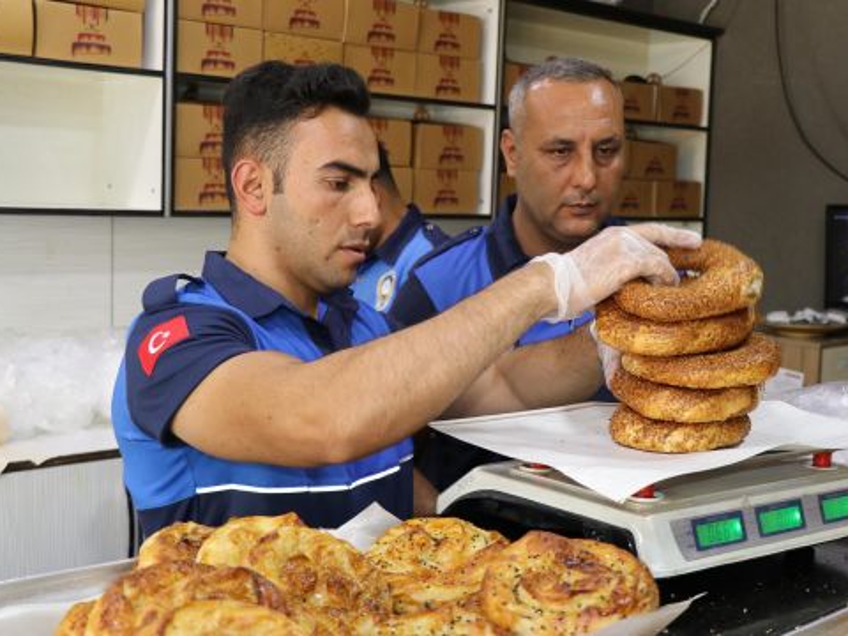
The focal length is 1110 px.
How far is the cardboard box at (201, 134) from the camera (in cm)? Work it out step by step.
Endpoints: (198, 103), (198, 158)
Real span: about 17.7 cm
Apparent span = 158 - 103 = 55 px
Distance from the camera = focal length * real span / apparent span = 1110 * 17.7 / 55 = 357.2 cm
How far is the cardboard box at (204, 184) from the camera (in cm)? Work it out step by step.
Endpoints: (173, 188), (226, 189)
Real span: about 17.0 cm
Apparent span = sqrt((226 - 173)^2 + (189 - 188)^2) = 53 px
Distance from the camera = focal length * real span / apparent span = 1110 * 17.0 / 53 = 356.0 cm
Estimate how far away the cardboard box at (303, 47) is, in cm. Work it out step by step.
Endpoints: (263, 45), (343, 54)
Real span: about 27.0 cm
Apparent span = sqrt((343 - 263)^2 + (54 - 45)^2) = 81 px
Distance from the camera = focal length * real span / apparent span = 1110 * 27.0 / 81 = 370.0 cm
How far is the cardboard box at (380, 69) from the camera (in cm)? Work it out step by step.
Endpoints: (343, 63), (416, 72)
Real span: about 26.4 cm
Apparent span = sqrt((416 - 343)^2 + (72 - 63)^2) = 74 px
Distance from the camera = focal length * real span / apparent span = 1110 * 26.4 / 74 = 396.0 cm
